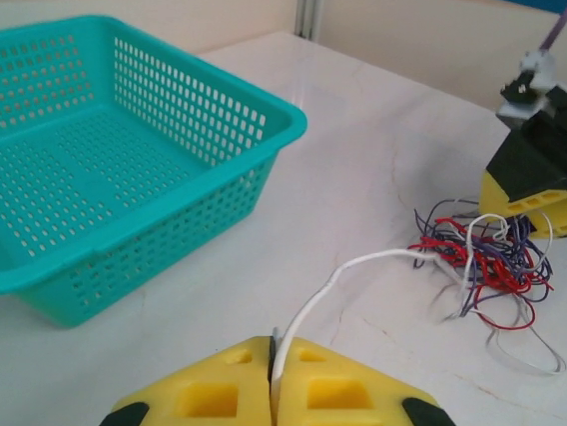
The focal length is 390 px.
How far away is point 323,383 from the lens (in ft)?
0.237

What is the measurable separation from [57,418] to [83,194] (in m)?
0.211

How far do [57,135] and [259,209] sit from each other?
0.261 m

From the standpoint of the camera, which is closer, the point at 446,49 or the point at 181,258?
the point at 181,258

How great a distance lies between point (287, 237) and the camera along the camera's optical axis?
364 millimetres

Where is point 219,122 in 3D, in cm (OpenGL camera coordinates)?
(-6.3, 8.9, -38.4)

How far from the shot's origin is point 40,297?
0.222 m

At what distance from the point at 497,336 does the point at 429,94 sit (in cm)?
42.2

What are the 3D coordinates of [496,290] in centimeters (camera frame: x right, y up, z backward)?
(18.1, -6.6, -33.9)

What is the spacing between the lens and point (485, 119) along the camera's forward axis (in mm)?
571

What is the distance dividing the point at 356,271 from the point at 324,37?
0.633m

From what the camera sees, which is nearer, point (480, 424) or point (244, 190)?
point (480, 424)

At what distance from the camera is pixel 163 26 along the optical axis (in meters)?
0.590

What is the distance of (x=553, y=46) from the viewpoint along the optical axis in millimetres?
569

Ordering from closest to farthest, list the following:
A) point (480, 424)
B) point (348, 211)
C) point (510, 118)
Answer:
point (480, 424), point (510, 118), point (348, 211)

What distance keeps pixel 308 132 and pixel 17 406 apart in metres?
0.400

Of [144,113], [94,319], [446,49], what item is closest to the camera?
[94,319]

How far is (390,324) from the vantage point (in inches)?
12.01

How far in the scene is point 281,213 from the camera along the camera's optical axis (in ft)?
1.270

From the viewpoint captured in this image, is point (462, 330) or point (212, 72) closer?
point (462, 330)

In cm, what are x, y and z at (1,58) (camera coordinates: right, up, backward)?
(-30.1, 16.5, -40.4)

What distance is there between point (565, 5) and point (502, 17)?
0.251ft

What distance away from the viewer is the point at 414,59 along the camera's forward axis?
0.711 metres
